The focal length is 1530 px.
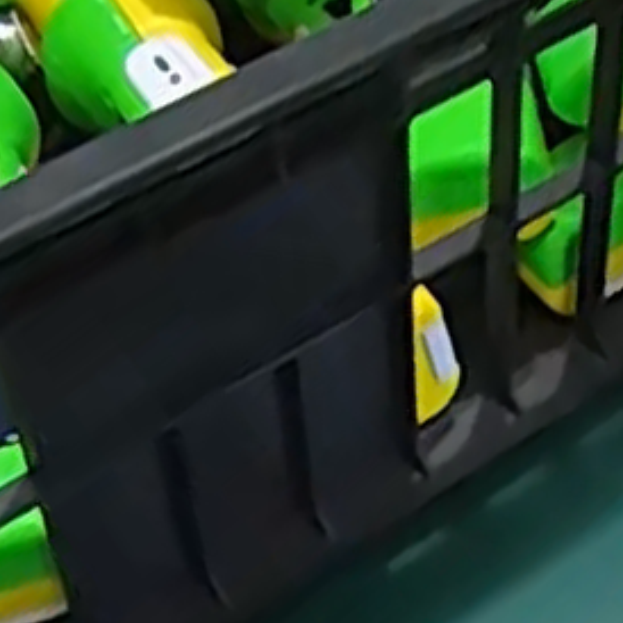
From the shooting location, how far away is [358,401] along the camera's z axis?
336 mm

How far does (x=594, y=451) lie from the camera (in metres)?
0.368

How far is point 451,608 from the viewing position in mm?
343

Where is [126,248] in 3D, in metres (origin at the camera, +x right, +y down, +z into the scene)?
(-0.032, -0.011, 0.266)

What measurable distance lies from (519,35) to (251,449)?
0.330 ft

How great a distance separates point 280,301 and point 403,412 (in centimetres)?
5.9

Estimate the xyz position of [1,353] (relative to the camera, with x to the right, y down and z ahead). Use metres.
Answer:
(-0.055, 0.007, 0.268)

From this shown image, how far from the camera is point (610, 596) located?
0.343 metres

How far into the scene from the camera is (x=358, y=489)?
348 millimetres

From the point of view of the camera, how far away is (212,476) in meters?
0.317

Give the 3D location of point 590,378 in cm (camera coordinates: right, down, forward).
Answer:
(6.8, 1.6, 37.8)

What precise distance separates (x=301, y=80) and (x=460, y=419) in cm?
13.3

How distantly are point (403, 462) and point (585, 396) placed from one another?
51mm

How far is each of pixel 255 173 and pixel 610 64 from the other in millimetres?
91

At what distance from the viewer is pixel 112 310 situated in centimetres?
27.7

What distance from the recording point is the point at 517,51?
0.989 ft

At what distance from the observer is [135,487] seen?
30.7 centimetres
